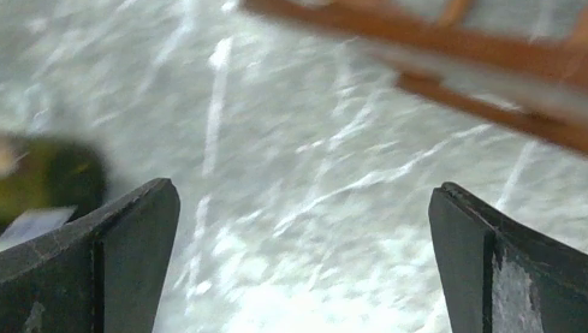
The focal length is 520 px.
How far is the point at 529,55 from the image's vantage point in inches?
4.07

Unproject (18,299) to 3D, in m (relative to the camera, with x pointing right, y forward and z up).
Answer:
(-0.040, 0.079, -0.019)

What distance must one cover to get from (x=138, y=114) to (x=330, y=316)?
203 mm

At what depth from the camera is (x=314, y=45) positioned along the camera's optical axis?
1.137ft

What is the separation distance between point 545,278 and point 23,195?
1.090 ft

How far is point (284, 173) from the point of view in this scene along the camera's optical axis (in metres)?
0.354

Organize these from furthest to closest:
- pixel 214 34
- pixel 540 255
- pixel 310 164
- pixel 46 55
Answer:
pixel 46 55
pixel 214 34
pixel 310 164
pixel 540 255

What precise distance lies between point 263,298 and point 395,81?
0.168 meters

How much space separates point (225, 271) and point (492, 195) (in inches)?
7.30

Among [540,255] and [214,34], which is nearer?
[540,255]

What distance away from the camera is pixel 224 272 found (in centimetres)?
37.1

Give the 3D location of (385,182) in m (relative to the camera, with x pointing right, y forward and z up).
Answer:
(0.058, 0.328, -0.010)

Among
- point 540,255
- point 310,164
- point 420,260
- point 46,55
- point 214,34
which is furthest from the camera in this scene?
point 46,55

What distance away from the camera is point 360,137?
13.18 inches

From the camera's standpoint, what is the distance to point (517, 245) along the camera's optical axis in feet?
0.302

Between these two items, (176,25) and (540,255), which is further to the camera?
(176,25)

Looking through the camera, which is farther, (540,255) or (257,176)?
(257,176)

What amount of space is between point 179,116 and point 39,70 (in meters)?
0.144

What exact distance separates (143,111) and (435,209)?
0.302 meters

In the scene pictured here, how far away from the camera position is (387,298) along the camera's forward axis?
1.074ft

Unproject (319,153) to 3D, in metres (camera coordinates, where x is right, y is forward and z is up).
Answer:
(0.017, 0.345, 0.009)

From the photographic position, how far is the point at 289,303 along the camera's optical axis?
35.2 centimetres

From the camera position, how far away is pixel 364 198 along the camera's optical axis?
0.333 meters
